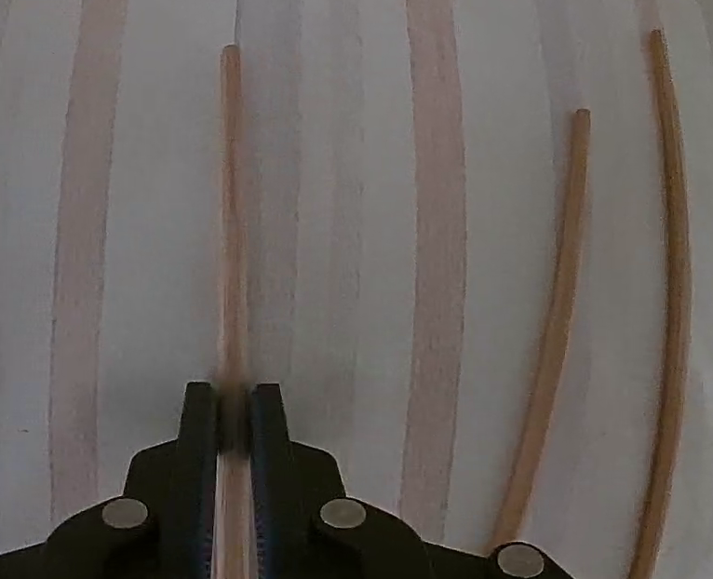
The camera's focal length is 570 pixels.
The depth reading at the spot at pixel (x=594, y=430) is 156 mm.
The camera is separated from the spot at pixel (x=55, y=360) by 112 mm.
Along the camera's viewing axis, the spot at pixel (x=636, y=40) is 161 mm out.
